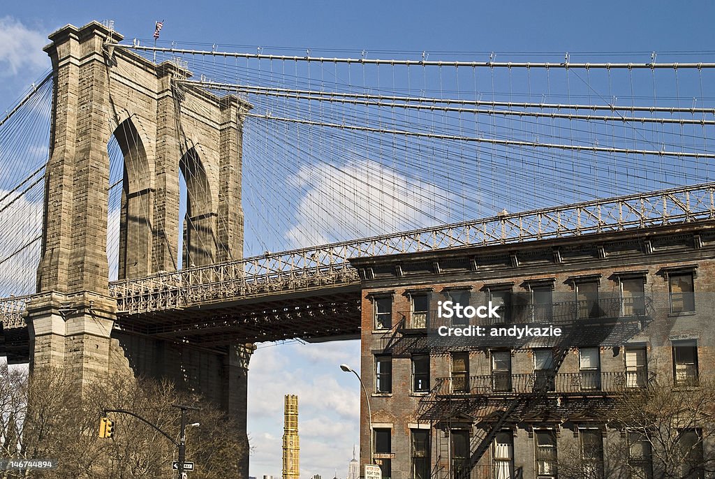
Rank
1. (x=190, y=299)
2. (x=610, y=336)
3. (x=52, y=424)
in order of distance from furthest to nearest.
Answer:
(x=190, y=299) → (x=52, y=424) → (x=610, y=336)

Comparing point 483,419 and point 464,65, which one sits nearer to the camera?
point 483,419

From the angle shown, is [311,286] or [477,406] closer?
[477,406]

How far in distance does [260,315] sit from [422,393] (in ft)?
73.3

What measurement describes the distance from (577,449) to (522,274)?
9.43 meters

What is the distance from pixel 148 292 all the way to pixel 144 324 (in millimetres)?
4401

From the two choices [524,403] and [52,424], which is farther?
[52,424]

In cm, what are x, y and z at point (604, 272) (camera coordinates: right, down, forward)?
(1251, 168, 4634)

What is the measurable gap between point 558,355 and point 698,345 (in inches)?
263

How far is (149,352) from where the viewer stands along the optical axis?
235 feet

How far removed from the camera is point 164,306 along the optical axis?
66.8 meters

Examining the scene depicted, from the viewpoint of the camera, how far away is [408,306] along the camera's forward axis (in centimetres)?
5069

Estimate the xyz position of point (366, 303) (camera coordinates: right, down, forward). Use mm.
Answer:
(494, 3617, 51750)

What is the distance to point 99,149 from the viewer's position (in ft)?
227

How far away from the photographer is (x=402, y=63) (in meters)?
65.9

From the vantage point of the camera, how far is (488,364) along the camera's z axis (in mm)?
47938

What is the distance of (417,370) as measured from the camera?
49.6 m

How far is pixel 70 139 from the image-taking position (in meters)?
69.5

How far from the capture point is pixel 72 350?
64.8 metres

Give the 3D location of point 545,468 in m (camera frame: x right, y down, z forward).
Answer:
(9.26, 11.28, 44.97)

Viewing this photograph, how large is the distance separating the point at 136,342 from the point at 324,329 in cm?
1455

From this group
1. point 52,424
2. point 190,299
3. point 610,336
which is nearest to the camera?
point 610,336

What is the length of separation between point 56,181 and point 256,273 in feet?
56.6
